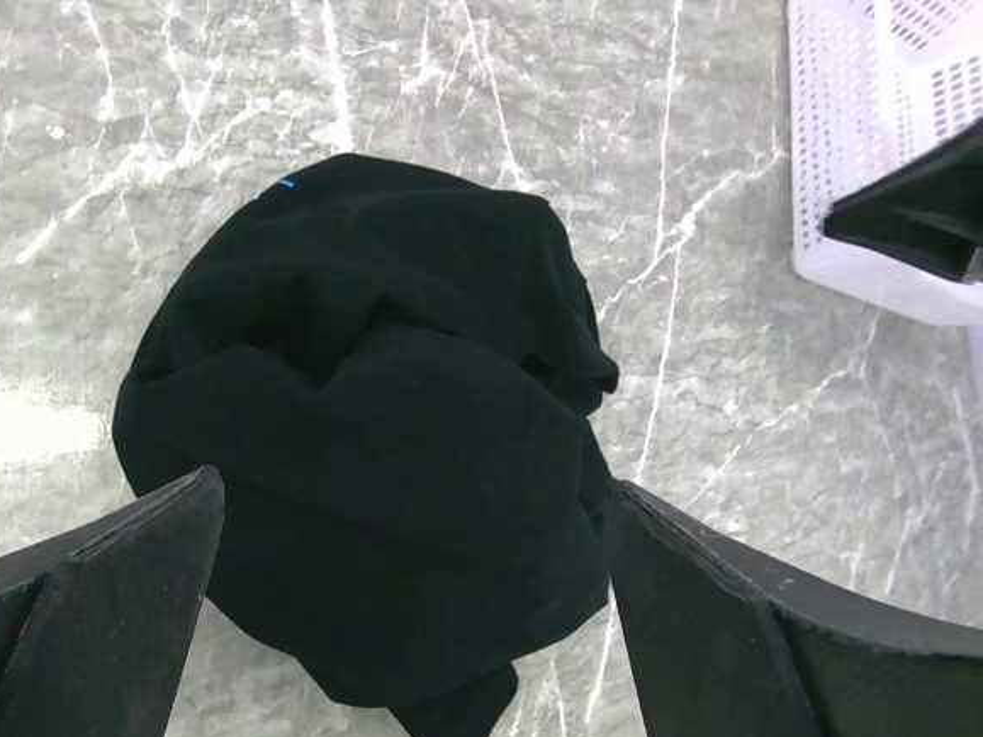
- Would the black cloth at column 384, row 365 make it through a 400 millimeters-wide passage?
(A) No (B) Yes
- B
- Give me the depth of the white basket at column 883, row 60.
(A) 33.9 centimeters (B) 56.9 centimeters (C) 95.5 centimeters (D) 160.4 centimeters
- B
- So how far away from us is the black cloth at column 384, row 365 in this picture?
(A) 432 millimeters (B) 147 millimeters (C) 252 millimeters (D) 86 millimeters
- C
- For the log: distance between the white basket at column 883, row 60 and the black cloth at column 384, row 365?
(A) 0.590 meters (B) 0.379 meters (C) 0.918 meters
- A
